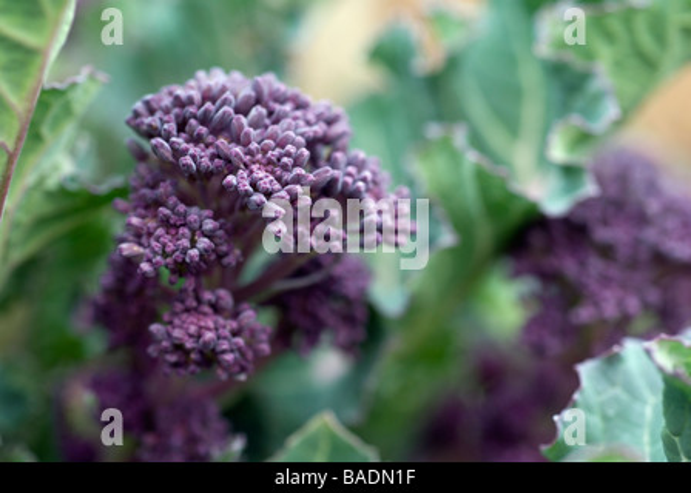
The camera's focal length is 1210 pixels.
closer one? the purple floret at x=210, y=335 / the spot at x=543, y=224
The purple floret at x=210, y=335.
Which one is farther, camera-wise: the purple sprouting broccoli at x=222, y=254 or the out-of-focus leaf at x=440, y=290?
The out-of-focus leaf.
How far from the out-of-focus leaf at x=440, y=290 is the purple sprouting broccoli at x=222, y=254? [mm]
119 millimeters.
